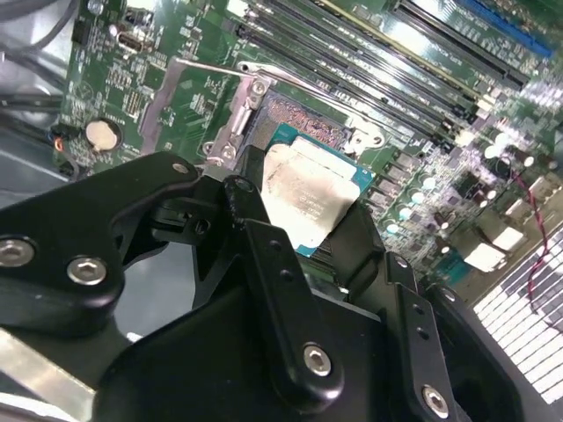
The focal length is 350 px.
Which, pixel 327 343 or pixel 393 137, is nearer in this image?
pixel 327 343

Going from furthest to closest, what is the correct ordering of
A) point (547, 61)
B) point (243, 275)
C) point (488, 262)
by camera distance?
1. point (488, 262)
2. point (547, 61)
3. point (243, 275)

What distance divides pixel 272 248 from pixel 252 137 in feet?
0.483

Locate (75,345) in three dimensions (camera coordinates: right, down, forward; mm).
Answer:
(-36, 24, 60)

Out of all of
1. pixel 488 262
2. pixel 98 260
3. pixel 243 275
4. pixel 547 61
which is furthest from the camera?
pixel 488 262

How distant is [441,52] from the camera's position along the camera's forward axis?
19.7cm

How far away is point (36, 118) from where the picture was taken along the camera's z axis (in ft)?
0.796

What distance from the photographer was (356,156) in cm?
22.7

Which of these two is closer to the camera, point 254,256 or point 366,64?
point 254,256

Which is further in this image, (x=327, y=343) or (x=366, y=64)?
(x=366, y=64)

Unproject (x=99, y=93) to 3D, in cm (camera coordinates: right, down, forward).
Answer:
(-11.3, -7.2, 21.7)

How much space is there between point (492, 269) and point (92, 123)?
0.283 m

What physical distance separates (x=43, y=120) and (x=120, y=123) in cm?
6.5

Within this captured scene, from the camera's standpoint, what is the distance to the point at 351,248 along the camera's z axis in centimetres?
14.3

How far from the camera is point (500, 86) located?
206 millimetres

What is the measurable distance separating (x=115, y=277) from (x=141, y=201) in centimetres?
2.7

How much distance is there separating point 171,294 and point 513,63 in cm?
26.6

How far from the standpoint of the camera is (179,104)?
0.219 metres

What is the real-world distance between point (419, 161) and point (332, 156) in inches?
4.50

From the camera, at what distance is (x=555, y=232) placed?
212mm

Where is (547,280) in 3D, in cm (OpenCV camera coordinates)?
(18.3, 5.0, 23.5)

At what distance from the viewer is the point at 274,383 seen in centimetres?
6.3

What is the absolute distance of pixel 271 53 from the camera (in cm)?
20.1
